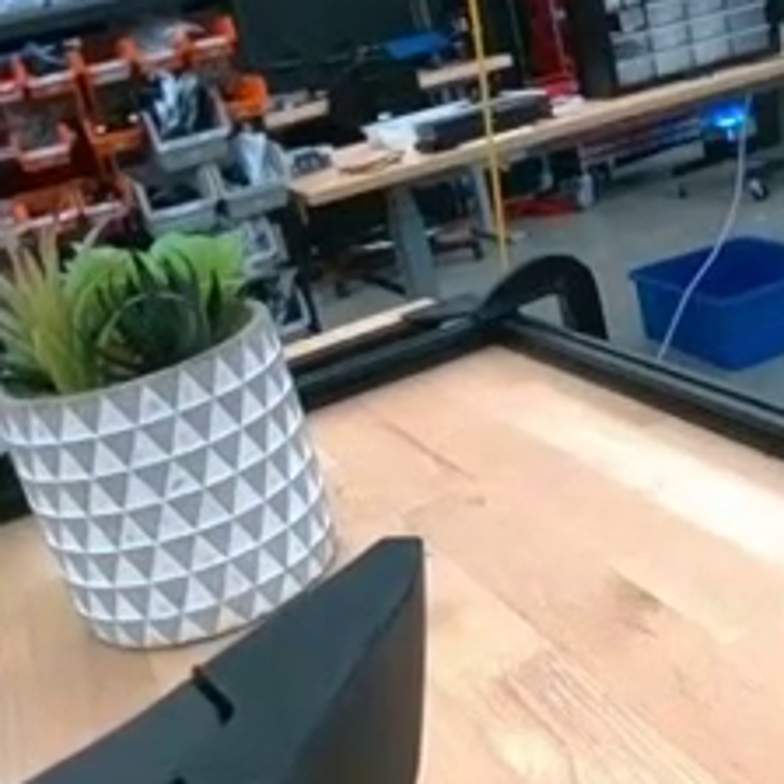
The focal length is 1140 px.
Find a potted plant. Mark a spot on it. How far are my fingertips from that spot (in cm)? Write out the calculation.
Where the fingertips would meet: at (605, 577), depth ~ 10.9 cm
Potted plant: at (145, 386), depth ~ 46.0 cm
Forward = object depth - fingertip depth = 46.0 - 10.9 = 35.1 cm
Right of the fingertips ~ -15.3 cm
Down from the fingertips ~ -1.7 cm
Total distance = sqrt(forward**2 + right**2 + down**2) = sqrt(35.1**2 + (-15.3)**2 + (-1.7)**2) = 38.3 cm
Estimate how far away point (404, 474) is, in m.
0.62
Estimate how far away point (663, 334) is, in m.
2.94
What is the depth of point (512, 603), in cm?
47.2
